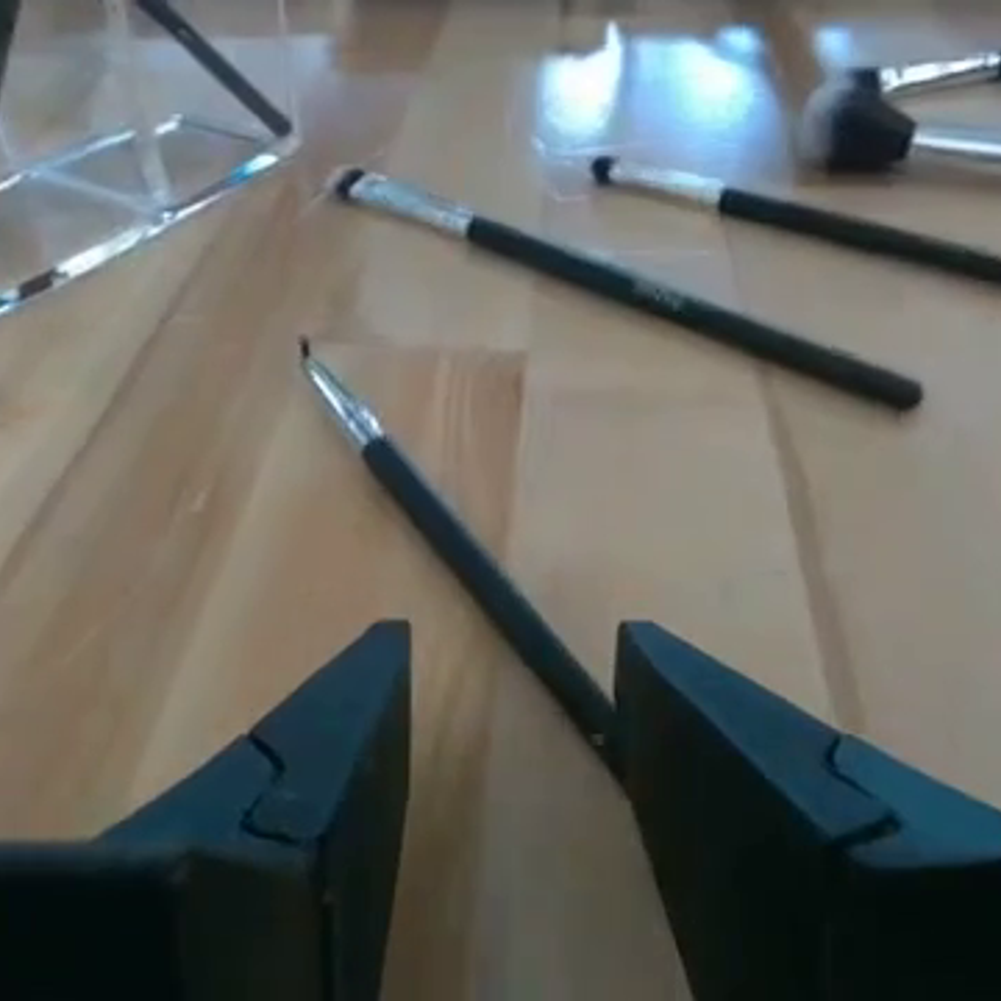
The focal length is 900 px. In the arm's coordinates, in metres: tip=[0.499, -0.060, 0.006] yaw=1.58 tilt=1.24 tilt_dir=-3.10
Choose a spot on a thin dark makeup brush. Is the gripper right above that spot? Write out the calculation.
Thin dark makeup brush: at (460, 557)
Going straight down, the gripper lands at: (522, 722)
Error right in the picture: about -0.008 m
Error up in the picture: about 0.028 m
Picture right, in the arm's axes = (cos(yaw), sin(yaw)) = (cos(1.58), sin(1.58)) = (-0.009, 1.000)
Picture up, in the arm's axes = (-sin(yaw), cos(yaw)) = (-1.000, -0.009)
Move = error right * picture right + error up * picture up = -0.008 * (-0.009, 1.000) + 0.028 * (-1.000, -0.009) = (-0.028, -0.008) m
Goal = tip + move = (0.499, -0.060) + (-0.028, -0.008) = (0.471, -0.068) m
Length of the move = sqrt((-0.028)^2 + (-0.008)^2) = 0.029 m
Lined up (within 0.02 m)? 0.029 >= 0.02, so no
